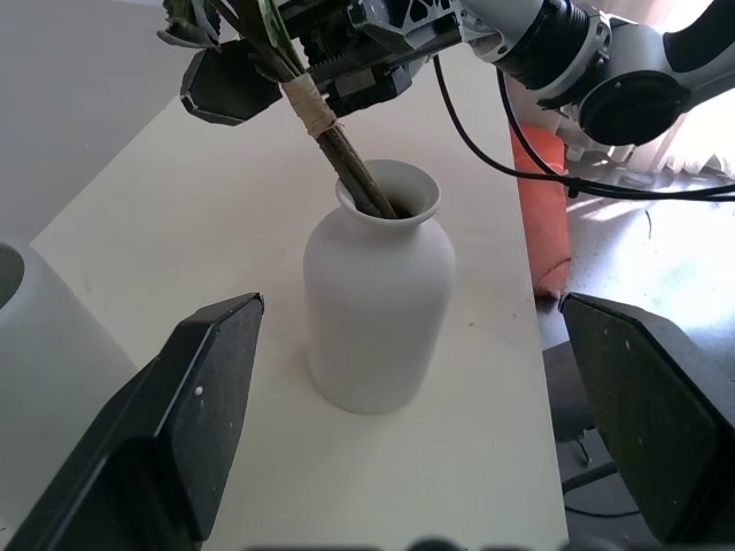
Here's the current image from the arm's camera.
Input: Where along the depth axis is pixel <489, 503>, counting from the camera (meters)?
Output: Pixel <489, 503> appears at a camera distance of 0.236 meters.
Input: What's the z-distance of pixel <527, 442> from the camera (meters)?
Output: The camera is separated from pixel <527, 442> by 0.260 meters.
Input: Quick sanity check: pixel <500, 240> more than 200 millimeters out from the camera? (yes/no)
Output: yes
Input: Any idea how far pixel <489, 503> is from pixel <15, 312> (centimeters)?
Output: A straight line from pixel <489, 503> to pixel <15, 312> would be 22.8 centimeters long.
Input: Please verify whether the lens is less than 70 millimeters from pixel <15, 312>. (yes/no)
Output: no
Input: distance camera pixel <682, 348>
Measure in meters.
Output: From the viewpoint of this photo, pixel <682, 348> is 0.070 meters away.
